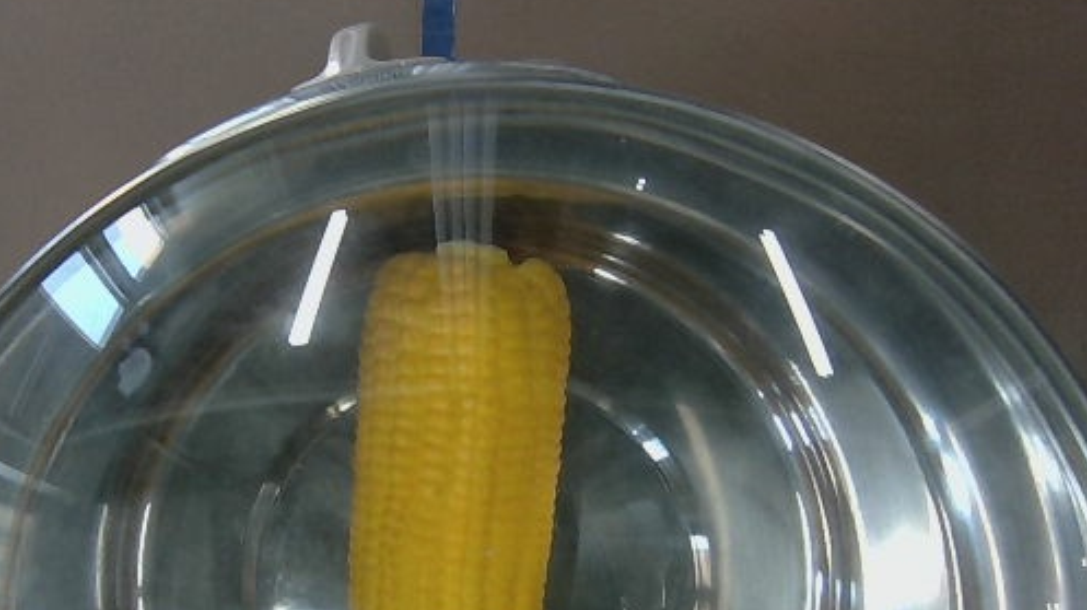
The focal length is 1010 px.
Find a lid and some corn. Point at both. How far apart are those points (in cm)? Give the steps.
Lid: at (847, 495), depth ≈ 25.2 cm
Corn: at (466, 331), depth ≈ 22.7 cm
Difference in the image plane ≈ 10.3 cm
Depth difference = 25.2 - 22.7 = 2.5 cm
Total distance = √(difference in the image plane² + depth difference²) = √(10.3² + 2.5²) = 10.6 cm
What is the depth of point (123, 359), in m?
0.21
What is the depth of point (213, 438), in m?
0.26
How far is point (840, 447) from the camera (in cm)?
24.4
